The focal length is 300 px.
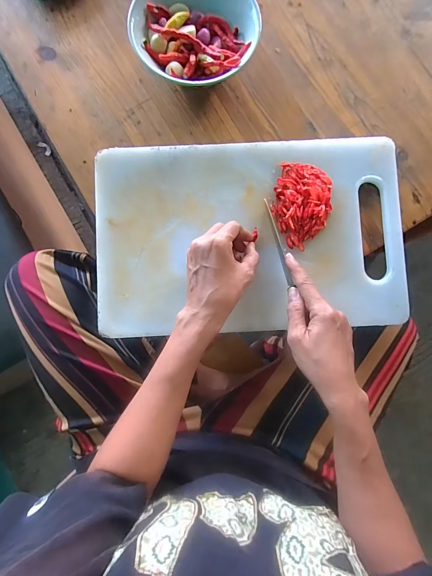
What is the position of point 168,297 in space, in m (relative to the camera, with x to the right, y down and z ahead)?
(-0.062, 0.013, 0.396)

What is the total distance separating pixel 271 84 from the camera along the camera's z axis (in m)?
0.418

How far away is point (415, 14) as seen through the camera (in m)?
0.419

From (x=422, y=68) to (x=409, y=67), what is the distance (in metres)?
0.017

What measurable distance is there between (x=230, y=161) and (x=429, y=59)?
1.022ft

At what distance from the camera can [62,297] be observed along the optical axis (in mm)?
436

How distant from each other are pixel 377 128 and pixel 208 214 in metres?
0.258

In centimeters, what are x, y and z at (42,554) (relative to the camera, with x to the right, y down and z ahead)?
(-11.6, 17.8, 20.3)

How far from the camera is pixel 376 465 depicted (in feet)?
0.987

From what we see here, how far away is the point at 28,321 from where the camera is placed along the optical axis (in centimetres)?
42.5

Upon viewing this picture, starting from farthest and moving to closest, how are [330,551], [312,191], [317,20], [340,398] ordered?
[317,20] → [312,191] → [340,398] → [330,551]

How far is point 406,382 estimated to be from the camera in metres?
1.010

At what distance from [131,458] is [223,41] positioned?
49.5 cm

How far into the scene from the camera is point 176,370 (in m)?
0.319

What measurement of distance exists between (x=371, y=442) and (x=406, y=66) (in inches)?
19.06

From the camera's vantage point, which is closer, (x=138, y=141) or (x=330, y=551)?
(x=330, y=551)

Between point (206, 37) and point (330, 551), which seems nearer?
point (330, 551)

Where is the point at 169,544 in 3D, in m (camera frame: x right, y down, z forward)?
(-0.031, 0.173, 0.205)

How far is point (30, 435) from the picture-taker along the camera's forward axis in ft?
3.185

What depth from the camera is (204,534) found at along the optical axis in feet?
0.703

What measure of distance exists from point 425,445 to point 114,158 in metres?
1.216

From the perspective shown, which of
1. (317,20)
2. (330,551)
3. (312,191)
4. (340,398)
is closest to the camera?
(330,551)
